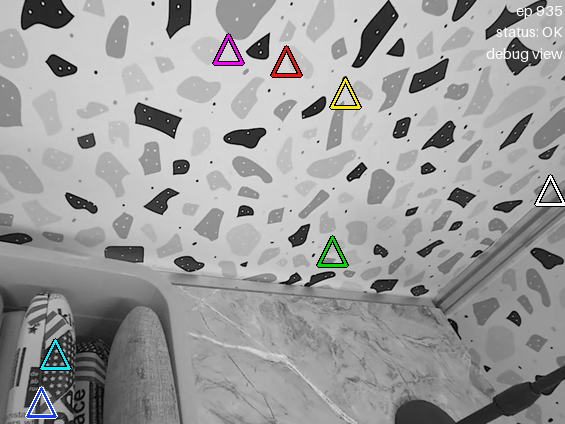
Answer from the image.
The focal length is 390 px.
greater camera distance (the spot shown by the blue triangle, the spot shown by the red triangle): the spot shown by the red triangle
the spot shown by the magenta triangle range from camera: 0.415 m
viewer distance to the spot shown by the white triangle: 0.767 m
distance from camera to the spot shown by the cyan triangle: 0.209 m
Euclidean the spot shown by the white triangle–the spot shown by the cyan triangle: 0.795 m
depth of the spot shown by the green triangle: 0.680 m
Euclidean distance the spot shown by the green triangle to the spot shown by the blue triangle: 0.536 m
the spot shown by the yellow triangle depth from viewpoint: 0.502 m
